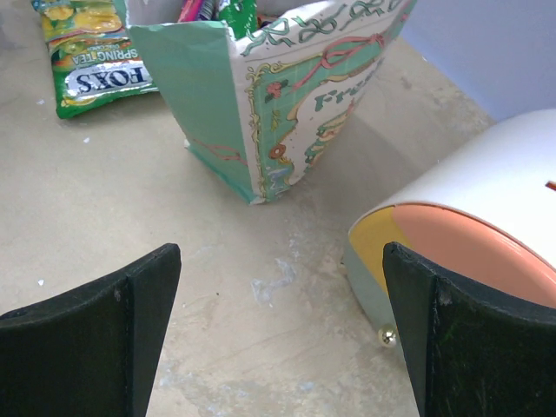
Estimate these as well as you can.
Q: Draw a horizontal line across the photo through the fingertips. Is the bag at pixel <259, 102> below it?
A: No
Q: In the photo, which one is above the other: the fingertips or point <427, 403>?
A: The fingertips
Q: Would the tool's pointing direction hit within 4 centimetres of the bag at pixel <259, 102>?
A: Yes
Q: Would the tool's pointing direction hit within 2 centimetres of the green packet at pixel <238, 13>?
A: No
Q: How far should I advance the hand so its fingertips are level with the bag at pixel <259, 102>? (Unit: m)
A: 0.141
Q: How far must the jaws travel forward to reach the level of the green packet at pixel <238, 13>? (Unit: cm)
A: 19.7
